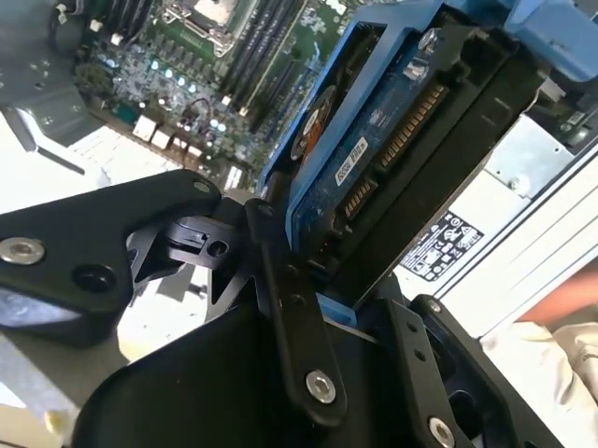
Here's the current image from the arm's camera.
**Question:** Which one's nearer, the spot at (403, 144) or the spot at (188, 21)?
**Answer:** spot at (403, 144)

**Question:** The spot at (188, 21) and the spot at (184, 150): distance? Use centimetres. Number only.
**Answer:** 12.7

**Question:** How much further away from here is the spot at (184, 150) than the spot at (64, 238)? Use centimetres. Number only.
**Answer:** 33.1

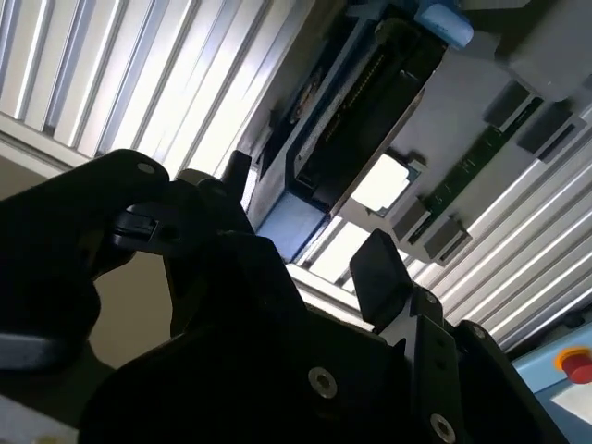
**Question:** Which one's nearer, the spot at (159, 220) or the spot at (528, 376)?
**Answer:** spot at (159, 220)

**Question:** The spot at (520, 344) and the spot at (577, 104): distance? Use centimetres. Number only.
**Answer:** 26.5

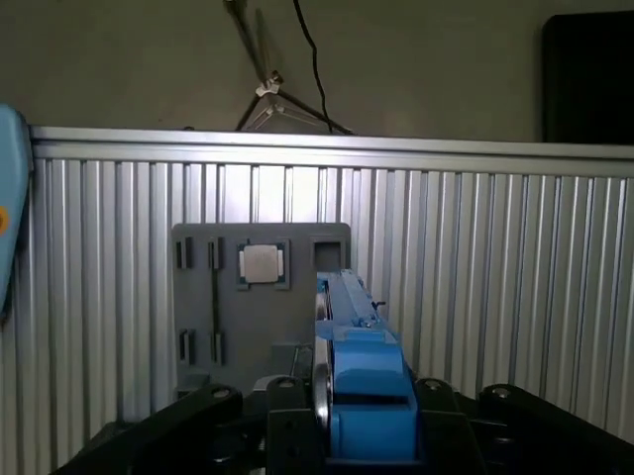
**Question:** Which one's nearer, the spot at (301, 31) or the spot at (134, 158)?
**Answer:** spot at (134, 158)

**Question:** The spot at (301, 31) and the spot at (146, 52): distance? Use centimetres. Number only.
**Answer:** 47.7

